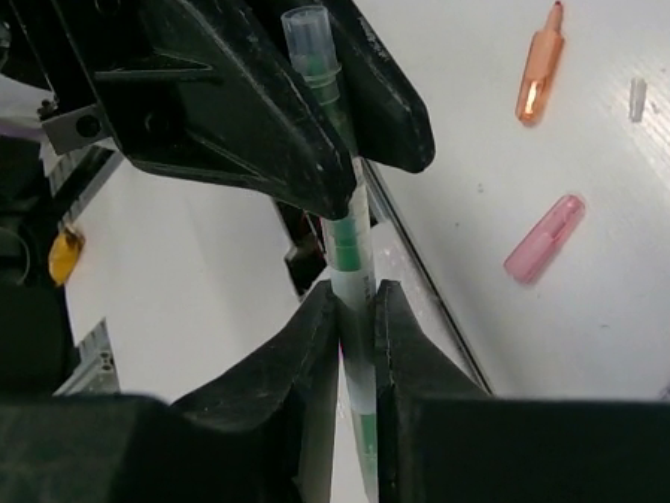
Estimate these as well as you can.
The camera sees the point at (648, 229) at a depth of 0.43 meters.
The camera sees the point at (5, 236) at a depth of 2.76 meters.
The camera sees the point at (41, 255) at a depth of 2.79 meters.
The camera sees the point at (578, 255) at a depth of 0.46 meters.
